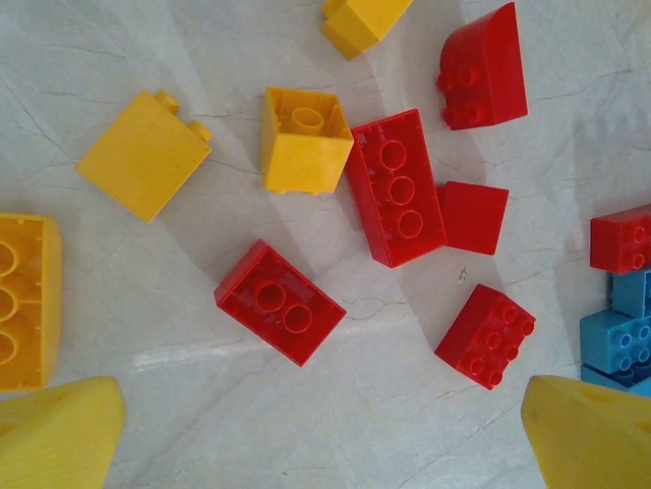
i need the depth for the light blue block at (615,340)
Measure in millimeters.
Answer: 245 mm
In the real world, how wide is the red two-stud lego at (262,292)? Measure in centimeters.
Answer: 3.1 cm
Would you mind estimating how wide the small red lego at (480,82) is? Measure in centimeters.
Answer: 3.5 cm
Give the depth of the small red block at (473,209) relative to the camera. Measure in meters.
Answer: 0.190 m
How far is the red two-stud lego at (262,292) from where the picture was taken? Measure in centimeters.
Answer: 16.7 cm
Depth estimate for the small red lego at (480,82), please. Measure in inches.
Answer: 6.8 in
